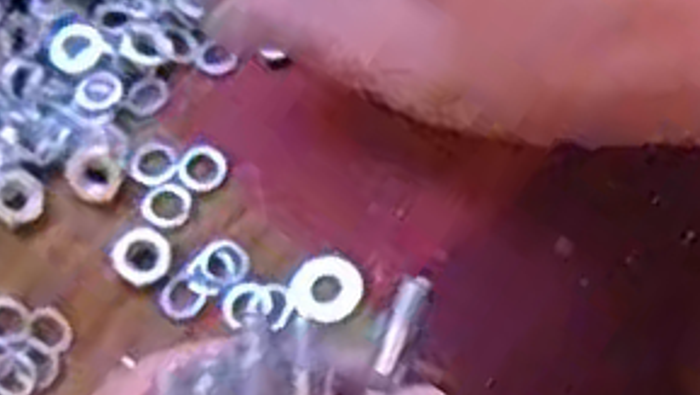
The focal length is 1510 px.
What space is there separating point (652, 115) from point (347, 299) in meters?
0.092

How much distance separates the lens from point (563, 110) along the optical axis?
1.018ft

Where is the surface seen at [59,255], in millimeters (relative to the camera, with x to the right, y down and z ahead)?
(-71, 14, 380)

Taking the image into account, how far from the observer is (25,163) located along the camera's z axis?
385mm

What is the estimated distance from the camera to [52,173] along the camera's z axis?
1.264 feet

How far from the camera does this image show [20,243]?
0.383m

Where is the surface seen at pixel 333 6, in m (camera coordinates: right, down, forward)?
(-0.003, -0.041, 0.325)

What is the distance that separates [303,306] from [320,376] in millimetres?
58

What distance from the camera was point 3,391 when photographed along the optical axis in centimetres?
37.8

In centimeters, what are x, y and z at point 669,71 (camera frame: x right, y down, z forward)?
(6.5, -2.6, 30.2)

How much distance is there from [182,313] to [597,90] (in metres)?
0.120

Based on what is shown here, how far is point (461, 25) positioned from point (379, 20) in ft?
0.064

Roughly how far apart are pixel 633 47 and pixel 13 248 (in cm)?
16.8

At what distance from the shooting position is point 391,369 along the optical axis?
305 mm

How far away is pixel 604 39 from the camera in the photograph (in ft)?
0.989

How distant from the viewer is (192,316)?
36.7cm

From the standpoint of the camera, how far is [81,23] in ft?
1.311
